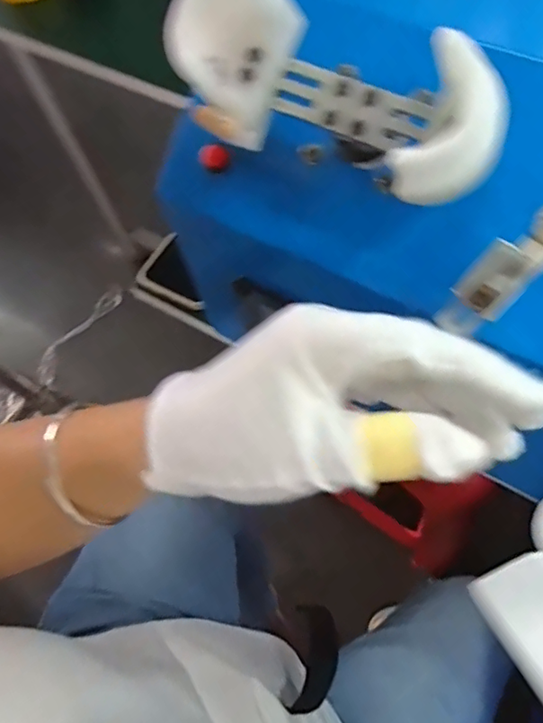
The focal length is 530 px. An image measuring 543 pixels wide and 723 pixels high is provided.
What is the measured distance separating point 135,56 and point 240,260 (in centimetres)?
82.7

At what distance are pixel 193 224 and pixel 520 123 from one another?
0.647ft

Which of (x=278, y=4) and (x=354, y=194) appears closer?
(x=278, y=4)

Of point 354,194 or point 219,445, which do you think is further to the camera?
point 354,194

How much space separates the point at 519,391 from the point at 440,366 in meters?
0.03

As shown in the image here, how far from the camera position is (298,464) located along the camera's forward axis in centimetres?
18.1

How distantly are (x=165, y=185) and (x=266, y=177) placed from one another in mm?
68

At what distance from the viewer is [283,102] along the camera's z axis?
0.25m

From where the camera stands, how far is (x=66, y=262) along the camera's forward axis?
1.62m

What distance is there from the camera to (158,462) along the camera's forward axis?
0.21m

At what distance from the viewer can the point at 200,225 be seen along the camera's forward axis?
33.3 cm

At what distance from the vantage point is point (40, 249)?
1.59m

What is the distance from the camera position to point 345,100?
0.797 ft

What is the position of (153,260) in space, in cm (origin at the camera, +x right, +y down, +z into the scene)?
(-12.3, -10.7, 55.3)

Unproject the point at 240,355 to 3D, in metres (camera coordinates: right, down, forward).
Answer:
(-0.011, -0.003, 0.198)

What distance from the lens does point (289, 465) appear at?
18.2 centimetres

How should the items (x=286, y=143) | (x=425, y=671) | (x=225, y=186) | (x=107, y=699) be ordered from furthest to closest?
1. (x=425, y=671)
2. (x=225, y=186)
3. (x=286, y=143)
4. (x=107, y=699)

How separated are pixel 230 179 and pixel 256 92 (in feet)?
0.23

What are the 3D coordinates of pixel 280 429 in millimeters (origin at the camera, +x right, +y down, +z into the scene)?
(4, 22, 185)

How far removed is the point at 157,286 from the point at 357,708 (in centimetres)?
44.5

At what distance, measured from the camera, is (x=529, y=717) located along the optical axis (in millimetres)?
558

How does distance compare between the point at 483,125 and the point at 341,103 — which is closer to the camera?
the point at 483,125

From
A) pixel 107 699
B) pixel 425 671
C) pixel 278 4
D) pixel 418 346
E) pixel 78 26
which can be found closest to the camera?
pixel 418 346
